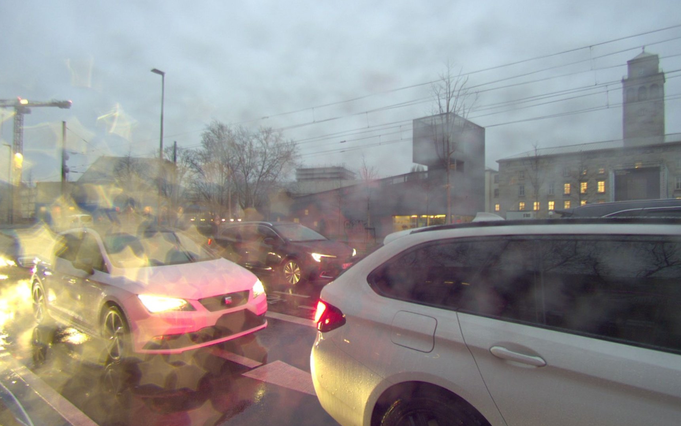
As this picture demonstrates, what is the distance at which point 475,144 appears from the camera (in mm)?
47545

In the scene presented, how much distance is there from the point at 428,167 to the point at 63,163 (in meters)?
37.4

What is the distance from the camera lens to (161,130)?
1947 cm

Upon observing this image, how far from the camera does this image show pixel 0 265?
8.66 meters

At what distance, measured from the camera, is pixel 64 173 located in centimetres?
3310

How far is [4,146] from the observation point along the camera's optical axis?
37011 millimetres

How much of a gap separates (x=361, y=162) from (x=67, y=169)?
2566cm

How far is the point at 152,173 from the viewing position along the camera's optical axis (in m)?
69.4

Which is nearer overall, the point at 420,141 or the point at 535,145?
the point at 535,145

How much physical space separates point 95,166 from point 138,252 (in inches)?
1451

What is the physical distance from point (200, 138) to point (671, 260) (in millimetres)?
81304

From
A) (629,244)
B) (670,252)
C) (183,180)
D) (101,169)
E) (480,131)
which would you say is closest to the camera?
(670,252)

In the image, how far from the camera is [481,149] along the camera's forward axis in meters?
48.8

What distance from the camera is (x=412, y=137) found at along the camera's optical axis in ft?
150

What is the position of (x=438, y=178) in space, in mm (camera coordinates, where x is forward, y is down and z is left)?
(43231, -3657, -10699)

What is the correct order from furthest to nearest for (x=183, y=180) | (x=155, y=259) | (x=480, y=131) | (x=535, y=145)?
(x=183, y=180), (x=480, y=131), (x=535, y=145), (x=155, y=259)

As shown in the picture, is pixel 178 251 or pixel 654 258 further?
pixel 178 251

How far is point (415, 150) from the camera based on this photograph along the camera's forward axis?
149ft

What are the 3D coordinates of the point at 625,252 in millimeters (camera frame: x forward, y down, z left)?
(1715, 168, -1232)

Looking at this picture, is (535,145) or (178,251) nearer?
(178,251)

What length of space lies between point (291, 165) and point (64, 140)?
4829 centimetres

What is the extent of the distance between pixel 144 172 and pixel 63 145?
3810 cm

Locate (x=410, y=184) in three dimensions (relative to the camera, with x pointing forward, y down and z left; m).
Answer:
(45.69, -3.21, -8.12)
